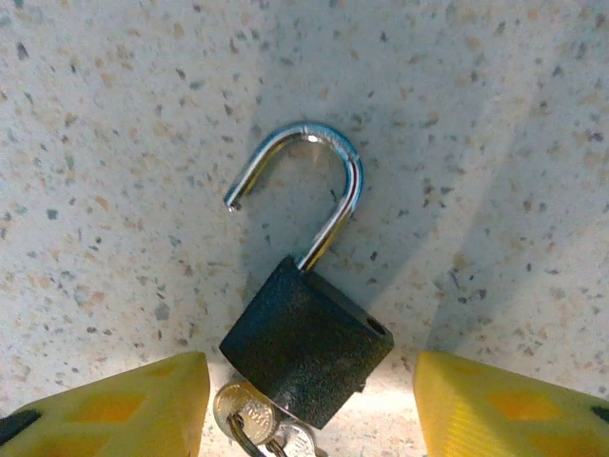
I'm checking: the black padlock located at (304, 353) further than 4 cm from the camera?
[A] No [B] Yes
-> [B] Yes
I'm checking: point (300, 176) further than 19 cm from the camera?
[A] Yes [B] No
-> [B] No
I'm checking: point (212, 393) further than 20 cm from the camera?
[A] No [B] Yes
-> [A] No
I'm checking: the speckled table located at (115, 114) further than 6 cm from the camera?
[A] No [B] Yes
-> [B] Yes
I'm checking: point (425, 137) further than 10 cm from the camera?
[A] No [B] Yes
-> [A] No
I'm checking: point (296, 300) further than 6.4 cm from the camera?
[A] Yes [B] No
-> [A] Yes
